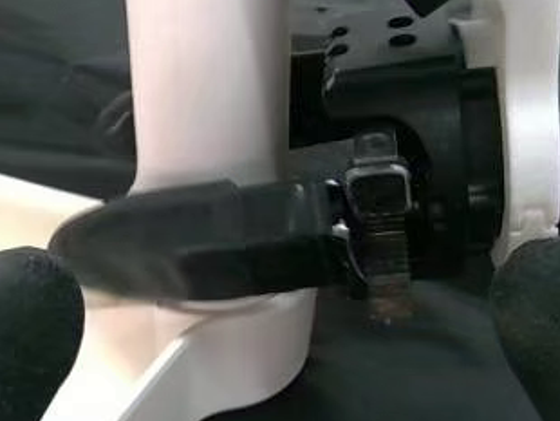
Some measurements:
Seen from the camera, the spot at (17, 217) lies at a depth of 21.0 cm.
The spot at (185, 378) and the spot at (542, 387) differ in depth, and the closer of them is the spot at (542, 387).
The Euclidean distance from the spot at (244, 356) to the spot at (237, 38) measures 8.4 cm.
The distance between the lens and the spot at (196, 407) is 19.6 cm.
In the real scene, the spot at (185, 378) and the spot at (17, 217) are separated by 7.1 cm, point to point.
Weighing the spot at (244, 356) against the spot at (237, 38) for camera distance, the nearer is the spot at (237, 38).
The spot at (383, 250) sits 14.5 cm from the camera.
